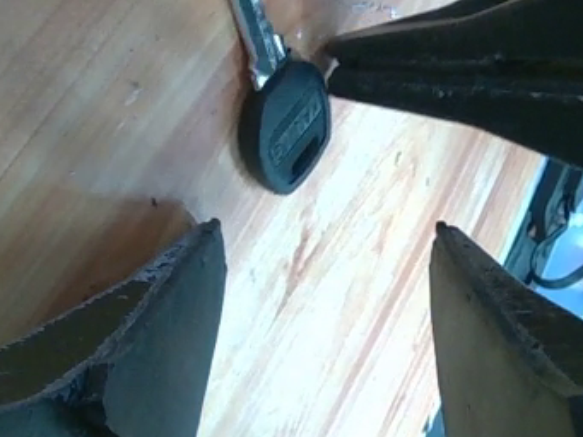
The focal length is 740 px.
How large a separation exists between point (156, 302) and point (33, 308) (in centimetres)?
2.9

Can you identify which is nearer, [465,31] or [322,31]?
[465,31]

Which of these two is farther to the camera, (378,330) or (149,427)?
(378,330)

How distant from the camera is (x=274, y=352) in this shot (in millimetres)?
198

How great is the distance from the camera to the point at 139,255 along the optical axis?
0.138 meters

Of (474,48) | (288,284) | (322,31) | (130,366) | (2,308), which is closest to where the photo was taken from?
(130,366)

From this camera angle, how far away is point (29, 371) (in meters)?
0.079

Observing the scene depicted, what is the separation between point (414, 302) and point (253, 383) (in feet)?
0.369

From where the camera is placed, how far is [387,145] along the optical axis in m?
0.220

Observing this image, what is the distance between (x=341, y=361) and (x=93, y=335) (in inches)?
6.23

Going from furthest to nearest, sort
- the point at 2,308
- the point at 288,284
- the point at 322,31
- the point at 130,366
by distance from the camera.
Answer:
the point at 288,284, the point at 322,31, the point at 2,308, the point at 130,366

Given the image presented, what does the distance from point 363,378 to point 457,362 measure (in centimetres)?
15.5

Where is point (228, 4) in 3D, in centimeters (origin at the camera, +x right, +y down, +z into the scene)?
(-1.2, -4.0, 13.5)

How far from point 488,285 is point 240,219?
0.069 meters

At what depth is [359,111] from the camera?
19.5 cm

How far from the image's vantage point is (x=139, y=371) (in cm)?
9.0

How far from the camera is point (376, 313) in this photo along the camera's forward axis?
258 millimetres

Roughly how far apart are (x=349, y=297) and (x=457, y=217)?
0.304ft

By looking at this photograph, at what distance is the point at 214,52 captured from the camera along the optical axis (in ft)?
0.446

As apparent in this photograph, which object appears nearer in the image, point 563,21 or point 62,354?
point 62,354

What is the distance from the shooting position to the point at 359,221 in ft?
0.717

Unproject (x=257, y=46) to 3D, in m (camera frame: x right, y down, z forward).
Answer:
(-0.007, -0.034, 0.143)

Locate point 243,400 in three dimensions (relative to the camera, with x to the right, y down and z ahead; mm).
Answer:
(-12, 46, 192)
